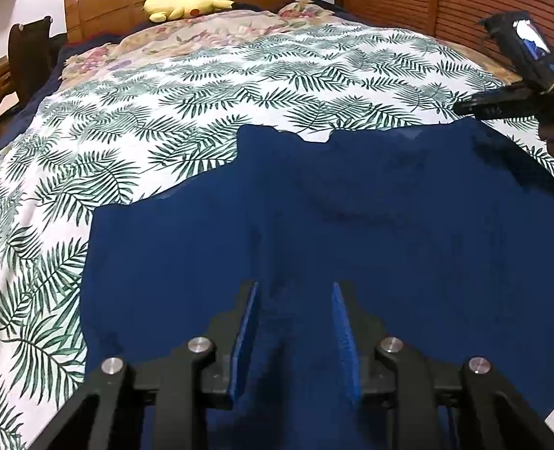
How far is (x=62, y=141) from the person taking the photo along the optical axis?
17.14 inches

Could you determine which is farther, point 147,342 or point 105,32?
point 105,32

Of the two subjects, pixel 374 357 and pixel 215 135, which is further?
pixel 215 135

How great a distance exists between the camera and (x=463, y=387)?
5.7 centimetres

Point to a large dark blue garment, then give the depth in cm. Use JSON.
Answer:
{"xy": [396, 230], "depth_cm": 23.4}

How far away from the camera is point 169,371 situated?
67mm

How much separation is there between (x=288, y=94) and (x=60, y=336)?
1.578 feet

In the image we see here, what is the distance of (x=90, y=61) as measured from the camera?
0.995 m

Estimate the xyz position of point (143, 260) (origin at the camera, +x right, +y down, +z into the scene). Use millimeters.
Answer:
(-112, 30, 228)

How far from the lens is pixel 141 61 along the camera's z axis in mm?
834

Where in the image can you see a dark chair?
(30, 53)

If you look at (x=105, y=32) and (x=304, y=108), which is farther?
(x=105, y=32)

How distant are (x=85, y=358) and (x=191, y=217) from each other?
6.12 inches

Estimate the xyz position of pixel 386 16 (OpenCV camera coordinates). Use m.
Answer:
(0.483, -0.950, 1.028)

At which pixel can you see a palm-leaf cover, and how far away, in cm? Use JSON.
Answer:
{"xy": [205, 96], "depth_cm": 50.6}

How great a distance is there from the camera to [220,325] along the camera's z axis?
0.089 m

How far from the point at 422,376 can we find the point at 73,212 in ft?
1.202

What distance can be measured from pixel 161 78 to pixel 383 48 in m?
0.566

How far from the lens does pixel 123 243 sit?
244mm

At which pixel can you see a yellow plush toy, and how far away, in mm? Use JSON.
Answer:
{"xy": [186, 3], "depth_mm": 1129}

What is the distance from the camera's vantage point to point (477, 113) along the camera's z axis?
0.250m
